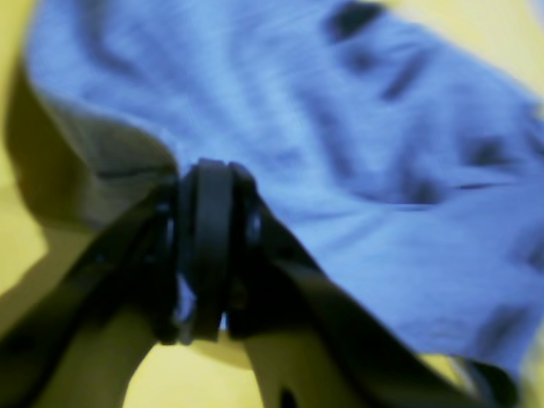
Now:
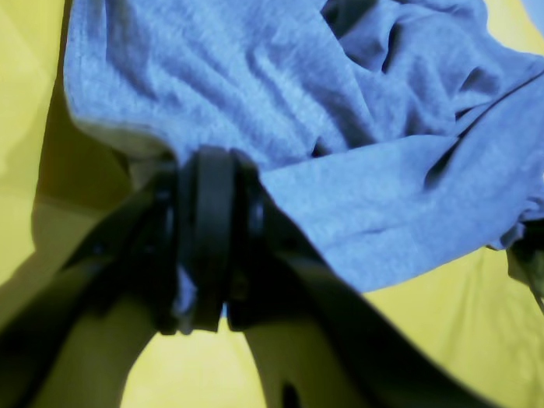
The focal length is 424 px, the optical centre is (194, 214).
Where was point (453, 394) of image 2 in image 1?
on the gripper
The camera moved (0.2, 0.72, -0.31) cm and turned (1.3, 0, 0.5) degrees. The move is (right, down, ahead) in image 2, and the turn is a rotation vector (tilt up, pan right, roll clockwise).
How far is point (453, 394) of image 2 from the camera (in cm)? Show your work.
Same point in image 1: it moves with the camera, so can't triangulate
Depth ≈ 5.5 cm
